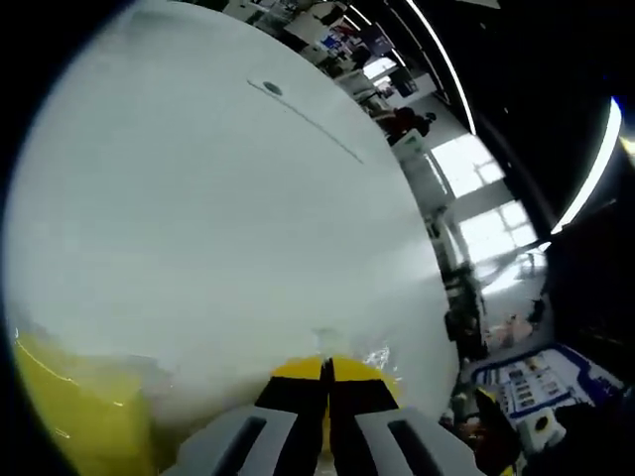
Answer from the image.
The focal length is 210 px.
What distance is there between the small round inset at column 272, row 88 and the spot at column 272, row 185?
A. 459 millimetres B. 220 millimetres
B
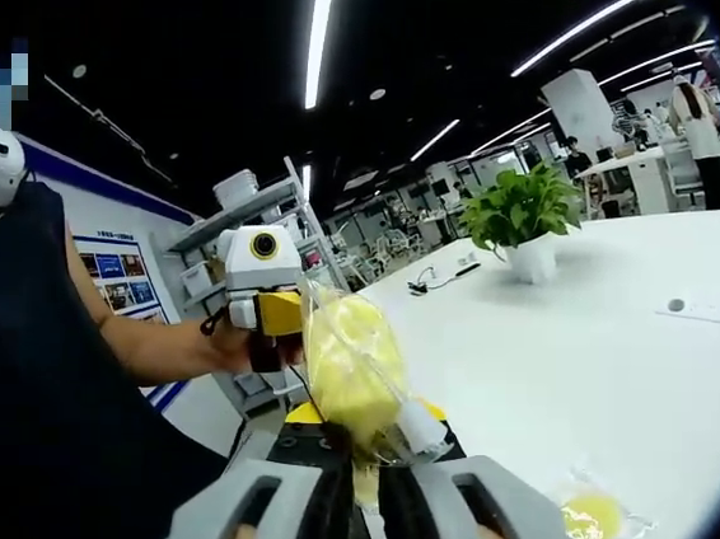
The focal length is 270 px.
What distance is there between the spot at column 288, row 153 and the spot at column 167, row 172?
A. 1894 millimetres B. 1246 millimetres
A
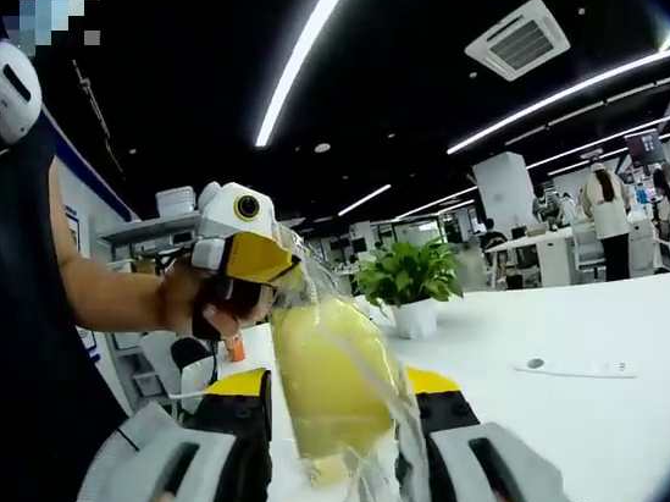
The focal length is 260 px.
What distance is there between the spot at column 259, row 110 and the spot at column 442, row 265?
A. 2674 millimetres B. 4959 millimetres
A
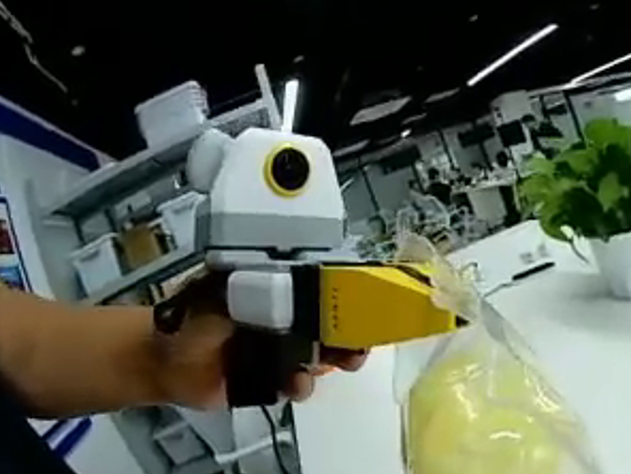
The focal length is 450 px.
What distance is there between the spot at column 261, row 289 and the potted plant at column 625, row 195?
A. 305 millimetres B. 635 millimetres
B
